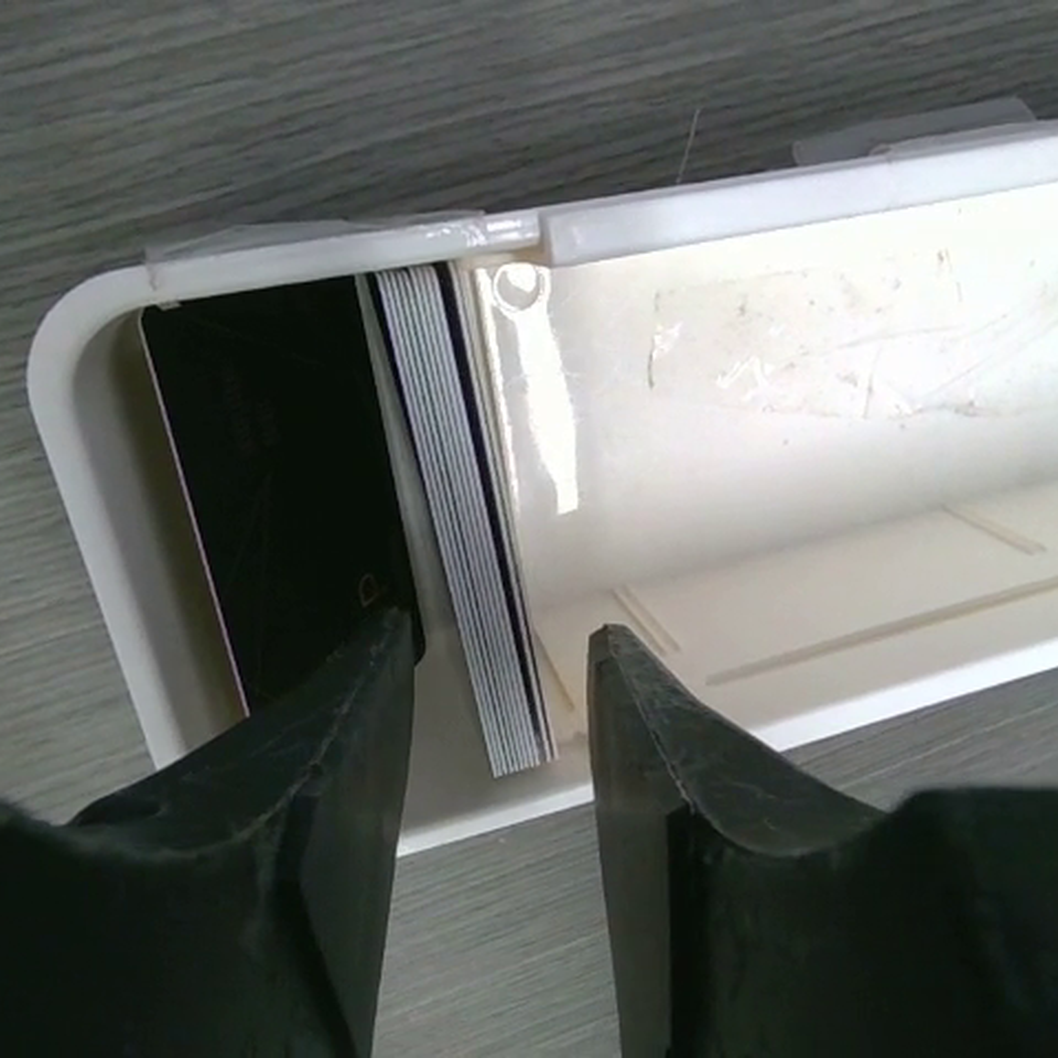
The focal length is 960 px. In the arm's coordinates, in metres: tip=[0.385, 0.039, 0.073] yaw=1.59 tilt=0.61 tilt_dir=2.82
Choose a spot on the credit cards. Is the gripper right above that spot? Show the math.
Credit cards: pixel (459, 488)
Spot straight below the gripper: (492, 631)
Offset right in the picture ≈ -0.005 m
Offset up in the picture ≈ 0.024 m
Picture right, in the arm's axes = (cos(yaw), sin(yaw)) = (cos(1.59), sin(1.59)) = (-0.019, 1.000)
Picture up, in the arm's axes = (-sin(yaw), cos(yaw)) = (-1.000, -0.019)
Move = offset right × picture right + offset up × picture up = -0.005 × (-0.019, 1.000) + 0.024 × (-1.000, -0.019) = (-0.024, -0.005) m
New position = tip + move = (0.385, 0.039) + (-0.024, -0.005) = (0.361, 0.034) m
Length of the move = √((-0.024)² + (-0.005)²) = 0.025 m
Lined up (within 0.02 m)? 0.025 ≥ 0.02, so no
